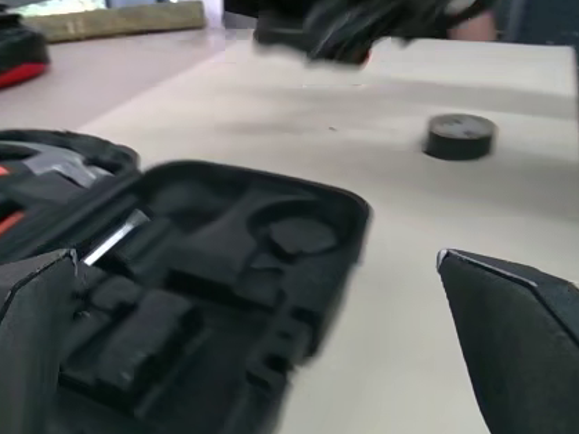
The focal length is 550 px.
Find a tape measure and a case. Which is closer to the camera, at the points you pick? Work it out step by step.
Tape measure: at (458, 136), depth ≈ 37.8 cm
Case: at (163, 348), depth ≈ 20.5 cm
Comparison: 20.5 < 37.8
Closer: case
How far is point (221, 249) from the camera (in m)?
0.26
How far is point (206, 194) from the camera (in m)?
0.31
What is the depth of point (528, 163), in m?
0.36
